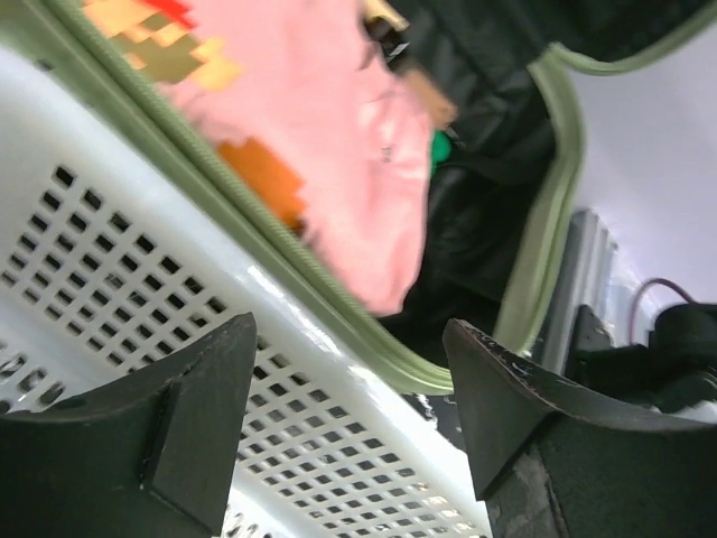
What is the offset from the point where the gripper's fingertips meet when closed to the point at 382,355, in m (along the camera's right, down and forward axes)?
(0.010, 0.011, 0.013)

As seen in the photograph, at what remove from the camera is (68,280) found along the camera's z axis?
167mm

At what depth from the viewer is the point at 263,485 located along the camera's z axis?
214mm

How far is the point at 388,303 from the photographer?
0.742 feet

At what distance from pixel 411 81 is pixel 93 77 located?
31.5 centimetres

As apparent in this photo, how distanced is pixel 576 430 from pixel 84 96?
0.160 metres

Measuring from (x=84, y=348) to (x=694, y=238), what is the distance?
766mm

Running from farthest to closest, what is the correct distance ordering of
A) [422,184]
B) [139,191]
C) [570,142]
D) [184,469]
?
[570,142] → [422,184] → [139,191] → [184,469]

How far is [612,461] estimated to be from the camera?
56mm

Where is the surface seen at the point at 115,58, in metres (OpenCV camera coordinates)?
(-0.076, -0.067, 0.134)

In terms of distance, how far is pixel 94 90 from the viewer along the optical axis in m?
0.135

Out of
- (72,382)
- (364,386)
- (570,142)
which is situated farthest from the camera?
(570,142)

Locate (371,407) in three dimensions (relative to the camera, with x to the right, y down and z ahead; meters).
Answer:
(0.004, 0.050, 0.163)

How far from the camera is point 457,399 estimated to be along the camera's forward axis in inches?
5.29

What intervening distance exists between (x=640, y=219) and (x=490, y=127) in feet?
1.221

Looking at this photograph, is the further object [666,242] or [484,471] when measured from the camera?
[666,242]

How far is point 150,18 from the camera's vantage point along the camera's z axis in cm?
17.4

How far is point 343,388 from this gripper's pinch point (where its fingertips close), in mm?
26

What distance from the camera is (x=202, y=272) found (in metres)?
0.147

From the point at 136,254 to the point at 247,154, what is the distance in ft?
0.185

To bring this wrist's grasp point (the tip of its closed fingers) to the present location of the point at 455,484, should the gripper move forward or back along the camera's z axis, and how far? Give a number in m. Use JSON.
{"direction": "forward", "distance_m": 0.026}

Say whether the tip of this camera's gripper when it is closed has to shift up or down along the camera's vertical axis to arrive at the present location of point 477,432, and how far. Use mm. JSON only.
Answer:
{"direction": "down", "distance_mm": 22}

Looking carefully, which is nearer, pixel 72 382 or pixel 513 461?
pixel 513 461

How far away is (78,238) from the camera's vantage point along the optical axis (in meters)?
0.151

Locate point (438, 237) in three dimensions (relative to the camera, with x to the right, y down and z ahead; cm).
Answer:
(6.0, -2.7, 33.2)

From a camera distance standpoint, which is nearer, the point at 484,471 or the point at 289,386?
the point at 484,471

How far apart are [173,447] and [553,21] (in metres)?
0.483
